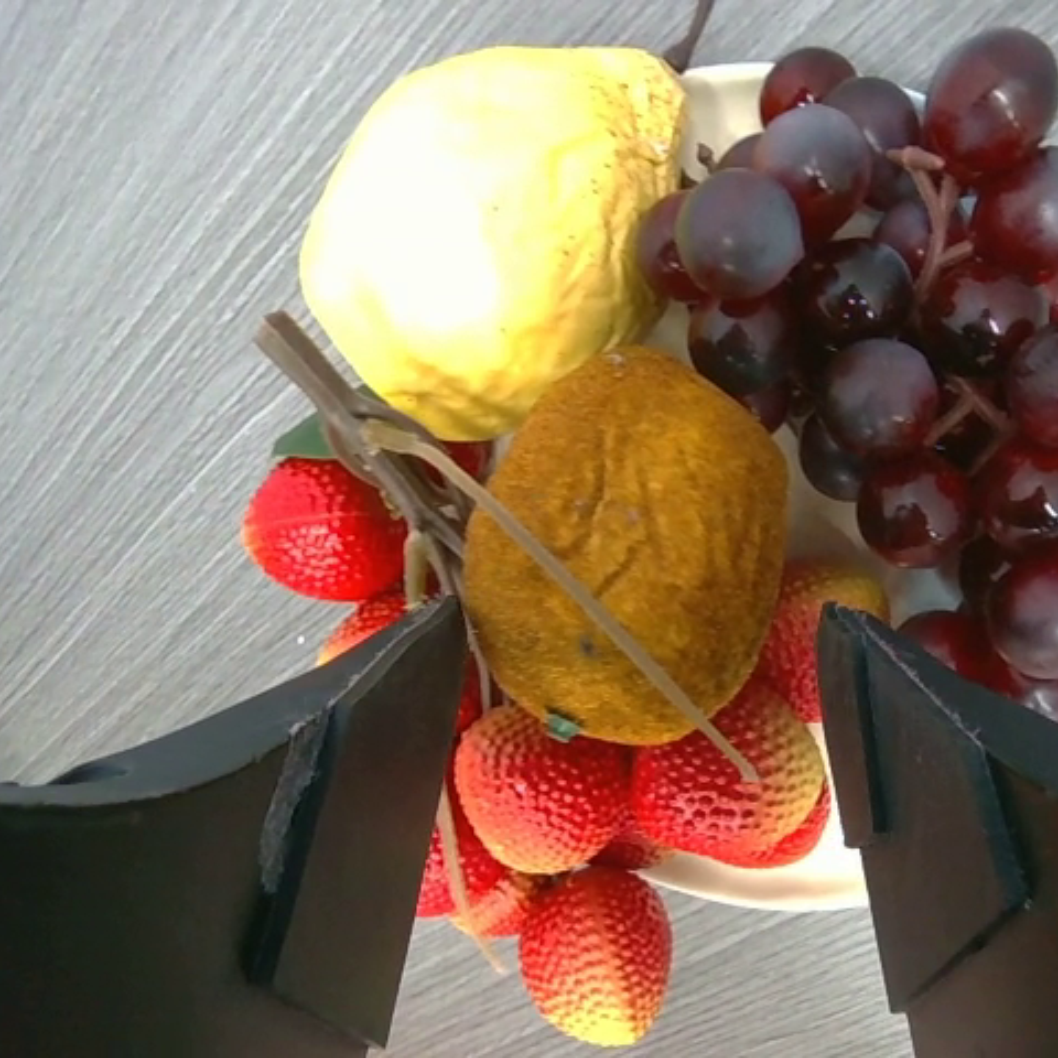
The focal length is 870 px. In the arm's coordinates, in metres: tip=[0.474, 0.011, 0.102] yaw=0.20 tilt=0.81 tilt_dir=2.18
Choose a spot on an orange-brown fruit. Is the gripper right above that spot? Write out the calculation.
Orange-brown fruit: at (638, 472)
Spot straight below the gripper: (641, 631)
Offset right in the image ~ 0.002 m
Offset up in the image ~ 0.028 m
Image right, in the arm's axes = (cos(yaw), sin(yaw)) = (cos(0.20), sin(0.20)) = (0.980, 0.199)
Image up, in the arm's axes = (-sin(yaw), cos(yaw)) = (-0.199, 0.980)
Move = offset right * image right + offset up * image up = 0.002 * (0.980, 0.199) + 0.028 * (-0.199, 0.980) = (-0.004, 0.028) m
New position = tip + move = (0.474, 0.011) + (-0.004, 0.028) = (0.470, 0.039) m
Length of the move = sqrt((-0.004)**2 + 0.028**2) = 0.028 m
Lined up (within 0.02 m)? 0.028 >= 0.02, so no
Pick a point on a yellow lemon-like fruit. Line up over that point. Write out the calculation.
Yellow lemon-like fruit: at (470, 274)
Spot straight below the gripper: (641, 631)
Offset right in the image ~ -0.034 m
Offset up in the image ~ 0.061 m
Image right, in the arm's axes = (cos(yaw), sin(yaw)) = (cos(0.20), sin(0.20)) = (0.980, 0.199)
Image up, in the arm's axes = (-sin(yaw), cos(yaw)) = (-0.199, 0.980)
Move = offset right * image right + offset up * image up = -0.034 * (0.980, 0.199) + 0.061 * (-0.199, 0.980) = (-0.045, 0.053) m
New position = tip + move = (0.474, 0.011) + (-0.045, 0.053) = (0.429, 0.064) m
Length of the move = sqrt((-0.045)**2 + 0.053**2) = 0.070 m
Lined up to begin with (within 0.02 m)? 0.070 >= 0.02, so no
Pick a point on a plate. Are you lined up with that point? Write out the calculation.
Plate: at (823, 882)
Spot straight below the gripper: (641, 631)
Offset right in the image ~ 0.018 m
Offset up in the image ~ -0.084 m
Image right, in the arm's axes = (cos(yaw), sin(yaw)) = (cos(0.20), sin(0.20)) = (0.980, 0.199)
Image up, in the arm's axes = (-sin(yaw), cos(yaw)) = (-0.199, 0.980)
Move = offset right * image right + offset up * image up = 0.018 * (0.980, 0.199) + (-0.084) * (-0.199, 0.980) = (0.034, -0.079) m
New position = tip + move = (0.474, 0.011) + (0.034, -0.079) = (0.508, -0.068) m
Length of the move = sqrt(0.034**2 + (-0.079)**2) = 0.086 m
Lined up (within 0.02 m)? 0.086 >= 0.02, so no
